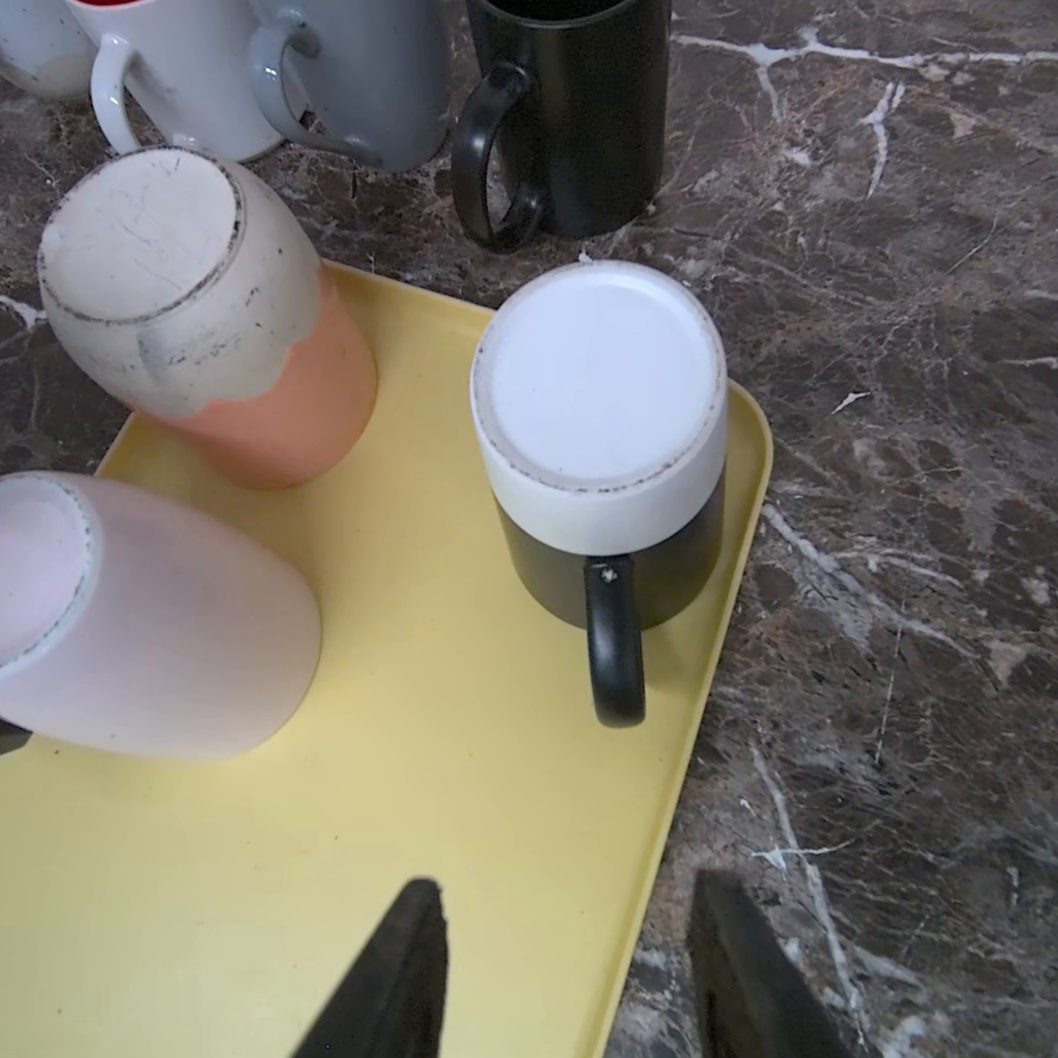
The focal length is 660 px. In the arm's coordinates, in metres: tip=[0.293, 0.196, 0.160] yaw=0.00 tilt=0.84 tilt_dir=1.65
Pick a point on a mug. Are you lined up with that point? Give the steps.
Mug: at (593, 179)
Spot straight below the gripper: (603, 850)
Offset right in the image ≈ 0.004 m
Offset up in the image ≈ 0.253 m
Image right, in the arm's axes = (cos(yaw), sin(yaw)) = (cos(0.00), sin(0.00)) = (1.000, 0.000)
Image up, in the arm's axes = (-sin(yaw), cos(yaw)) = (0.000, 1.000)
Move = offset right × image right + offset up × image up = 0.004 × (1.000, 0.000) + 0.253 × (0.000, 1.000) = (0.004, 0.253) m
New position = tip + move = (0.293, 0.196) + (0.004, 0.253) = (0.297, 0.449) m
Length of the move = √(0.004² + 0.253²) = 0.253 m
Lined up (within 0.02 m)? 0.253 ≥ 0.02, so no
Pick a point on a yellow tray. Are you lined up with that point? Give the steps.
Yellow tray: at (94, 930)
Spot straight below the gripper: (603, 850)
Offset right in the image ≈ -0.185 m
Offset up in the image ≈ -0.024 m
Image right, in the arm's axes = (cos(yaw), sin(yaw)) = (cos(0.00), sin(0.00)) = (1.000, 0.000)
Image up, in the arm's axes = (-sin(yaw), cos(yaw)) = (0.000, 1.000)
Move = offset right × image right + offset up × image up = -0.185 × (1.000, 0.000) + (-0.024) × (0.000, 1.000) = (-0.185, -0.024) m
New position = tip + move = (0.293, 0.196) + (-0.185, -0.024) = (0.108, 0.172) m
Length of the move = √((-0.185)² + (-0.024)²) = 0.187 m
Lined up (within 0.02 m)? 0.187 ≥ 0.02, so no
